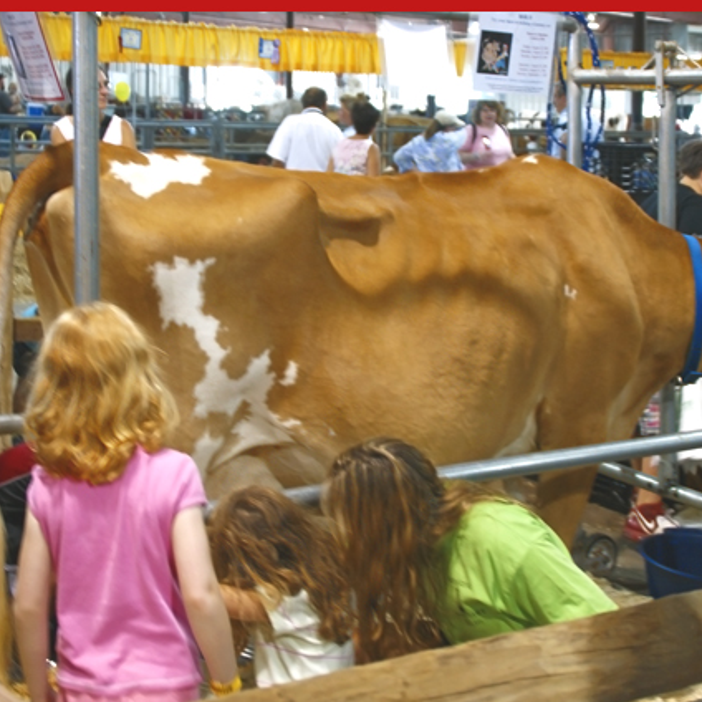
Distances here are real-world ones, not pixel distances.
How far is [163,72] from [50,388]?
79.7 ft

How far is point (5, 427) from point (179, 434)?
448 mm

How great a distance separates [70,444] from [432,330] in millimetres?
1613

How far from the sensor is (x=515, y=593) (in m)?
2.67

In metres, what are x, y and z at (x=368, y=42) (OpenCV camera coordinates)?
(0.29, -5.06, 20.42)

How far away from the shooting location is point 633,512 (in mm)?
5198

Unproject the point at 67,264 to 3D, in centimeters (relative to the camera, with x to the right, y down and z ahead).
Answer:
(-75, -23, 328)

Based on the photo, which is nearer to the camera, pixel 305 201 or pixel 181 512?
pixel 181 512

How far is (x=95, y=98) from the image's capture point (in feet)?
9.23

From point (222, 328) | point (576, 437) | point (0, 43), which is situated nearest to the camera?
point (222, 328)

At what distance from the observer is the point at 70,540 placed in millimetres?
2334

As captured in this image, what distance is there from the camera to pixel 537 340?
12.7 feet

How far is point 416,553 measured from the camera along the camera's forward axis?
8.83ft

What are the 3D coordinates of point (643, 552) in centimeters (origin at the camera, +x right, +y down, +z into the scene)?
(110, 76, 465)

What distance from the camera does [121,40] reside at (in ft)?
45.0

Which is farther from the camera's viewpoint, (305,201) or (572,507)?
(572,507)

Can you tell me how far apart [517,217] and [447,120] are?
286 inches

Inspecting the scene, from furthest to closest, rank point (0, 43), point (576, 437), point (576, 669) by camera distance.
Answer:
point (0, 43) → point (576, 437) → point (576, 669)

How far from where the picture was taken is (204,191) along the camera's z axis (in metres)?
3.36

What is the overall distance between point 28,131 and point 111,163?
1216 cm

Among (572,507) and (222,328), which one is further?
(572,507)

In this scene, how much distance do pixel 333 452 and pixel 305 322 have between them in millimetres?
390

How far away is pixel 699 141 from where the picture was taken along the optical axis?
19.1 feet
